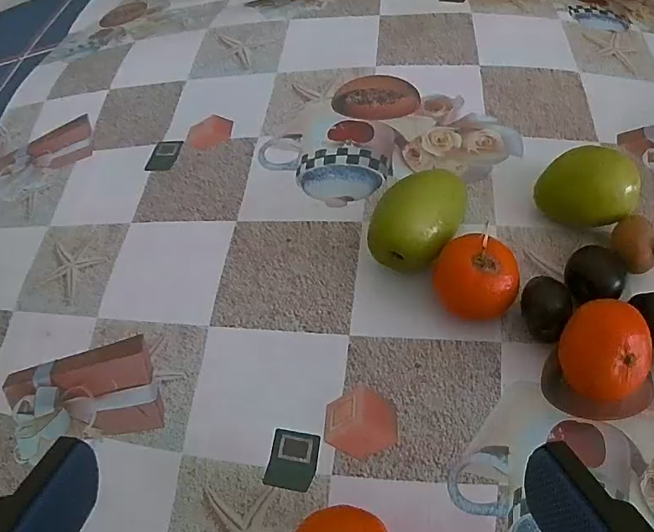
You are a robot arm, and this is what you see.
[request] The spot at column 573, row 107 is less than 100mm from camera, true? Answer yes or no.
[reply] No
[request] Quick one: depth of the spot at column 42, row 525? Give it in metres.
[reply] 0.074m from the camera.
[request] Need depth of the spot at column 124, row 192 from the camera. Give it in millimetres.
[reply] It's 291mm away.
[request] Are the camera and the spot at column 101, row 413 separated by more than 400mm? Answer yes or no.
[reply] No
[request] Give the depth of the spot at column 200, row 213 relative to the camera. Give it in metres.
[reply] Around 0.272m.
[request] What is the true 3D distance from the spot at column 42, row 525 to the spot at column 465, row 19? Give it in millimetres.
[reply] Best guess: 362mm.
